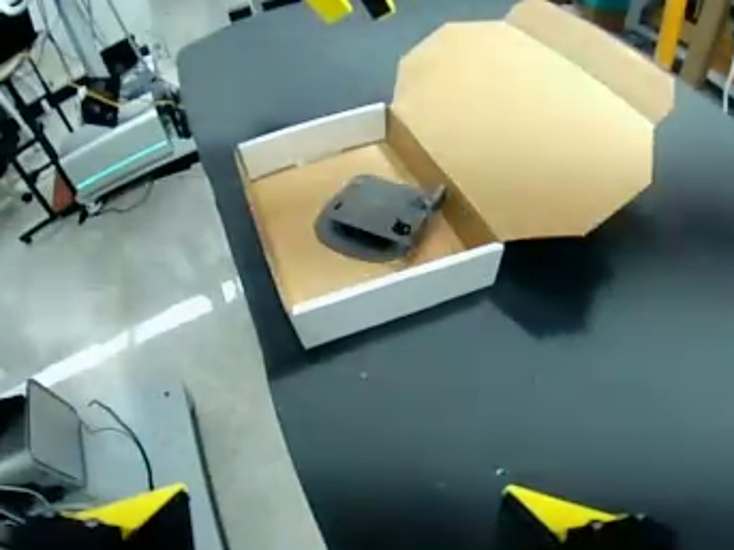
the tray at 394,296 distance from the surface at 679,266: 9.9 inches
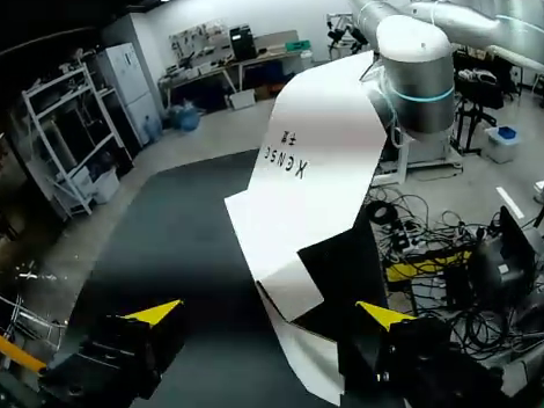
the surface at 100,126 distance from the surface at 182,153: 58.1 inches
